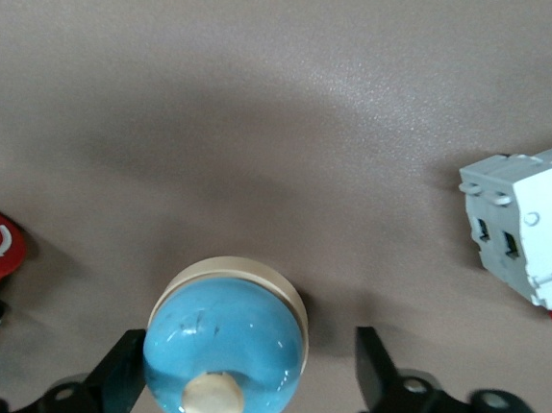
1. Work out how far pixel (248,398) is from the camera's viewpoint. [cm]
approx. 12.0 cm
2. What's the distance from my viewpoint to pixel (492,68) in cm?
approx. 13.0 cm
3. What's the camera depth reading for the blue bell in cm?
approx. 11.8 cm
